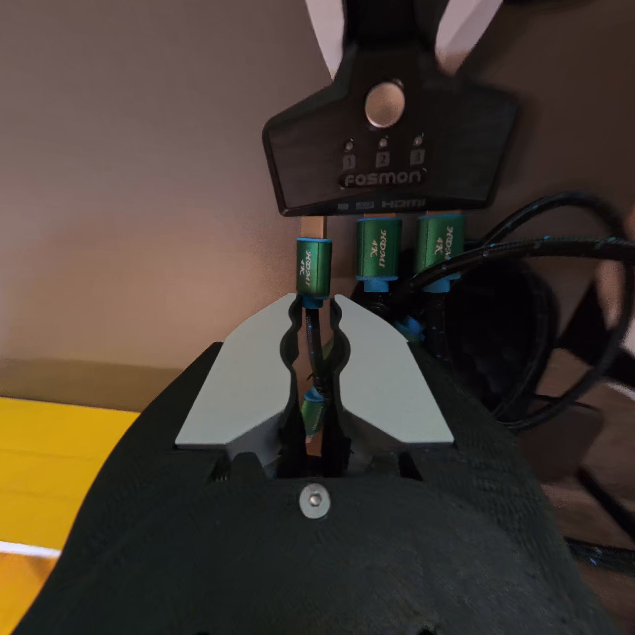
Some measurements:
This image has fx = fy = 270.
Estimate the distance between the camera and the black hdmi switch at (388, 154). I need it in mm. 103 mm
What distance is point (385, 206) from the camera at? I need it in mm. 110 mm
Is point (608, 63) more than 80 mm from where the picture was taken? Answer yes or no. Yes
90 mm — is the green hdmi plug at (313, 268) closer than that to the camera? Answer yes or no. No
Do you think point (539, 307) or point (475, 514) is closer to the camera? Point (475, 514)
depth of point (556, 122)
I need it in mm. 133 mm
What's the range from the camera to point (452, 225)? I need it in mm. 109 mm
